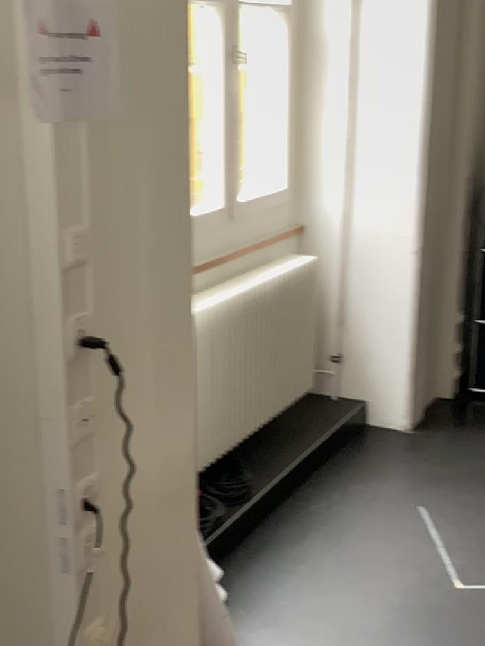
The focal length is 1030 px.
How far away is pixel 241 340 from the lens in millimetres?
3916

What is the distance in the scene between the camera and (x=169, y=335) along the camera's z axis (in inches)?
99.9

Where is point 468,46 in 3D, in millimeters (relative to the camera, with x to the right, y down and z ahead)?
(1054, -1289, 4945)

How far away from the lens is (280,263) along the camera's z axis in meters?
4.24

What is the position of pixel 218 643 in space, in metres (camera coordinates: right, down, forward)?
(-0.07, 0.91, 2.90)

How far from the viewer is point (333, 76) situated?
440cm

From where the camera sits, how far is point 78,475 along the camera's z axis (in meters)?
2.24

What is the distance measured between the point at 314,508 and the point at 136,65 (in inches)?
80.9

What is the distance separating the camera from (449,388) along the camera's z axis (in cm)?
505

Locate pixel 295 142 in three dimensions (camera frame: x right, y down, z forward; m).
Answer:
(0.23, -0.78, 4.52)

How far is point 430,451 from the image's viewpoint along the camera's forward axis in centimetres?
443

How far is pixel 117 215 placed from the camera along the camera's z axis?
228 cm

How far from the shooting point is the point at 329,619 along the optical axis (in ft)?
10.0
